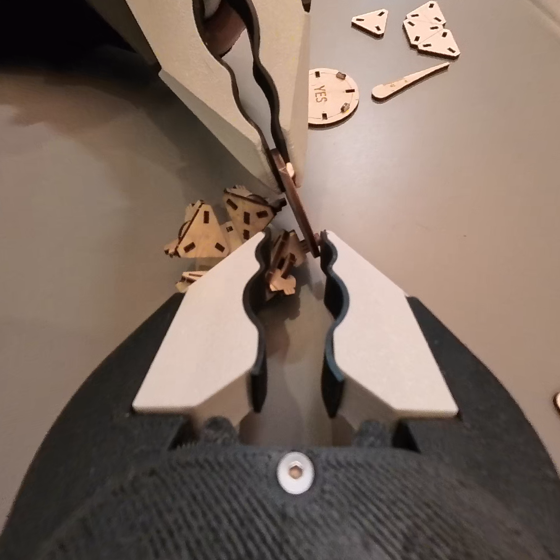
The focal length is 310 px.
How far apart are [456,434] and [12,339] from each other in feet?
0.705

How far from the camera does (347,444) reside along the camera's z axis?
14.1 cm

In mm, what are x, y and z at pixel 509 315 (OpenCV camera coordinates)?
(115, 17, 148)

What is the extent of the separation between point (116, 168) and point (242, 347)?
189 mm

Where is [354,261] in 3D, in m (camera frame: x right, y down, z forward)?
(0.027, -0.007, 0.107)

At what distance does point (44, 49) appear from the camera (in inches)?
9.63

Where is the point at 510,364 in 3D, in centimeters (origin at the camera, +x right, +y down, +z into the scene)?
(10.9, 3.9, 14.1)

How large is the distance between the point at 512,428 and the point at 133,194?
0.216 metres

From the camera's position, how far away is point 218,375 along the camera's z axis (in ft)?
0.237

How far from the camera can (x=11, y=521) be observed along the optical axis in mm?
53

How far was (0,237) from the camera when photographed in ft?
0.664

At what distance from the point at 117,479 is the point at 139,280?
0.139 m

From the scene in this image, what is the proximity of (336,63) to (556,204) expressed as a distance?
0.173 metres

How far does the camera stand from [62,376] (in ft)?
0.555

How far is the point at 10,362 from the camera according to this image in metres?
0.175

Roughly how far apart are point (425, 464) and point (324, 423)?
10.0 cm

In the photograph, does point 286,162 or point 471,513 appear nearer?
point 471,513

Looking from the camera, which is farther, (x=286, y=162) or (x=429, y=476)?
(x=286, y=162)

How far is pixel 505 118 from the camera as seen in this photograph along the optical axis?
183 millimetres

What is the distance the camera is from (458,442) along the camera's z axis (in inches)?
2.29
